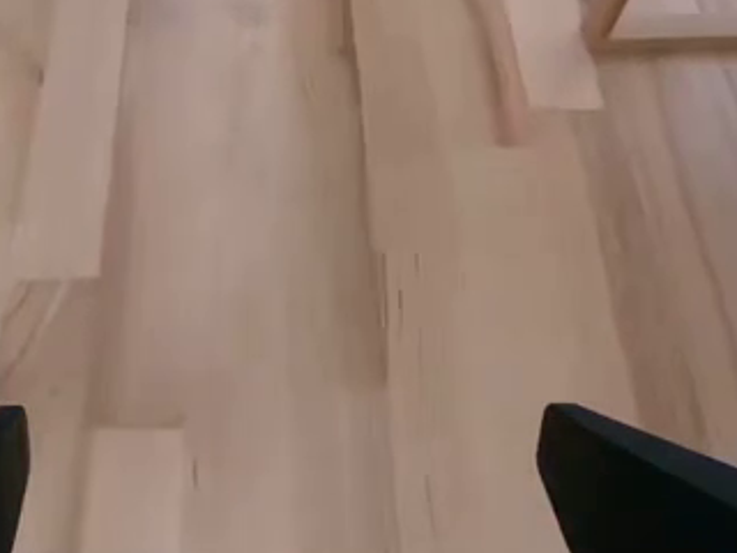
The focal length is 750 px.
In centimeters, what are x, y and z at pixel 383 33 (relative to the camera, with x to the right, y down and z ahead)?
(0.7, -14.5, 46.2)

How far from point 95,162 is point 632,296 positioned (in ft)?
0.927

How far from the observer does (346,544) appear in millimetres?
312

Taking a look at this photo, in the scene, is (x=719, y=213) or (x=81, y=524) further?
(x=719, y=213)

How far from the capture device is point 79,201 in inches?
14.88

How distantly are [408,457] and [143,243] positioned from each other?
16.7 centimetres

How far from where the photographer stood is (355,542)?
313 millimetres

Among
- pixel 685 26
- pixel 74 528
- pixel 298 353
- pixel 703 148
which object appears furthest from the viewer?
pixel 685 26

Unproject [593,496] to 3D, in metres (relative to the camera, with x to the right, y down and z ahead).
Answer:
(0.027, 0.028, 0.100)

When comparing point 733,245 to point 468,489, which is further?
point 733,245

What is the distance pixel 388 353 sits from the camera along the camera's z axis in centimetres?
35.8

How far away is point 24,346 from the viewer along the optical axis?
0.334 m

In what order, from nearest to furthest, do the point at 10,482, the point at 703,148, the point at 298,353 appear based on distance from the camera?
the point at 10,482 < the point at 298,353 < the point at 703,148

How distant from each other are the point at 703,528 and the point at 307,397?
269 millimetres

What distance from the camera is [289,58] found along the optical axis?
444 mm

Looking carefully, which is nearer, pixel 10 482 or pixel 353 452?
pixel 10 482

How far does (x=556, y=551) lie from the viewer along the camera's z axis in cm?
32.4

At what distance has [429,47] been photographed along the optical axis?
461mm

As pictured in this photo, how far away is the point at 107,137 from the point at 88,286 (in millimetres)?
96

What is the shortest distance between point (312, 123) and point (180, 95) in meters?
0.078

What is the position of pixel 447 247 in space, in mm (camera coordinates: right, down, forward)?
(38, -14, 392)

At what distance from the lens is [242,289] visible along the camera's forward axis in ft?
1.196
